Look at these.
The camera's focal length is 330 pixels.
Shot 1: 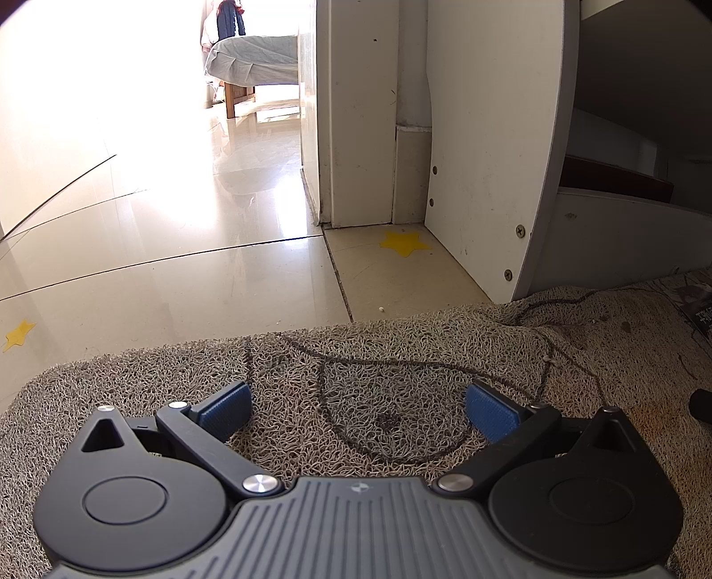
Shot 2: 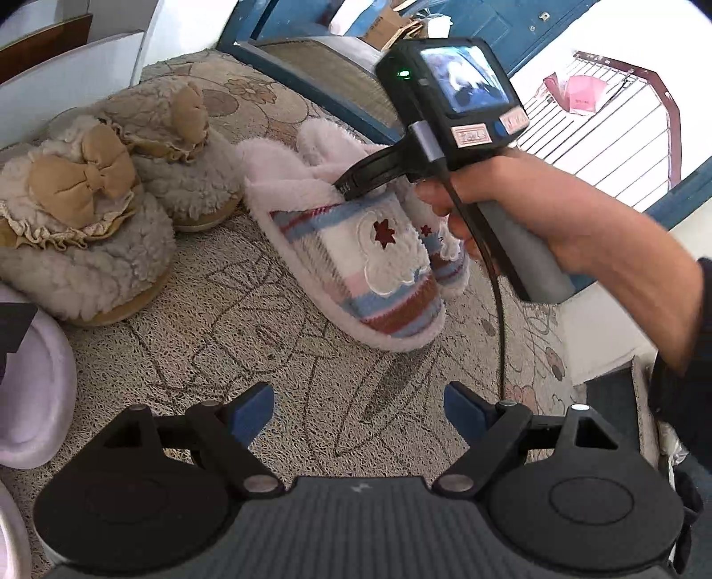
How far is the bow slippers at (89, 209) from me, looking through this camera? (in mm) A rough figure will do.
I'd estimate 140 millimeters.
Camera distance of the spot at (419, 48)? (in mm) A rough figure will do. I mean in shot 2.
Close to 135 millimeters.
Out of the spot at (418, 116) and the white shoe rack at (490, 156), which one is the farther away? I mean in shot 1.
The spot at (418, 116) is farther.
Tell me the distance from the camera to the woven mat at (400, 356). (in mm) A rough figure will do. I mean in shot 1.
Around 177 millimeters.
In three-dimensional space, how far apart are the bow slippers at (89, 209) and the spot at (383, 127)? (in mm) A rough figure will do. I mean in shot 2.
About 517 millimeters, straight-line.
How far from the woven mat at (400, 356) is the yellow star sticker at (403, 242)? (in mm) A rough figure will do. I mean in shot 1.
I get 143 millimeters.
